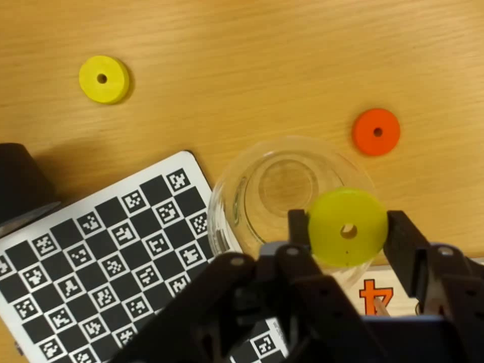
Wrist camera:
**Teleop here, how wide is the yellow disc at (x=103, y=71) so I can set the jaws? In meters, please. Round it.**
Approximately 0.04 meters

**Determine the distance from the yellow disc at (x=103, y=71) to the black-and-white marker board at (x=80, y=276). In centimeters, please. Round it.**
Approximately 17 centimeters

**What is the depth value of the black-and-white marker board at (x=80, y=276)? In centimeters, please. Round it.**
Approximately 30 centimeters

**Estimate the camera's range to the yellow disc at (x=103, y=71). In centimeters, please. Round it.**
Approximately 28 centimeters

